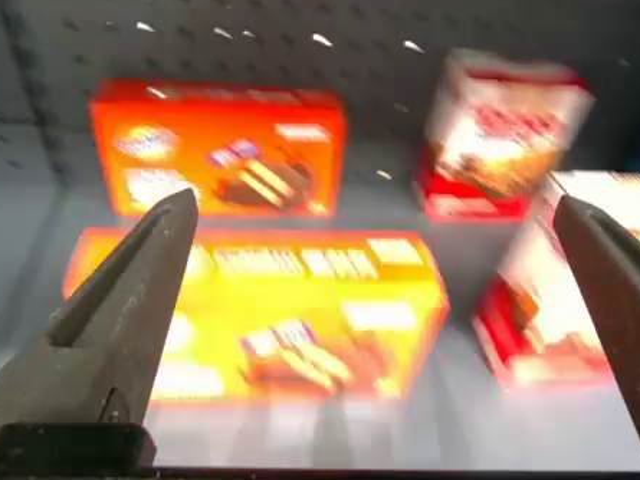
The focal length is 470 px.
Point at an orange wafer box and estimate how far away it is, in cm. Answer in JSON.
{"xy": [243, 142], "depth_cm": 38.2}
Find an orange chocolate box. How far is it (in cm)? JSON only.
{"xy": [308, 319], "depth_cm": 25.3}
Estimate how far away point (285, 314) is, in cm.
24.8
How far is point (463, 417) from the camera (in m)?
0.309
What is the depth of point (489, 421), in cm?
30.9
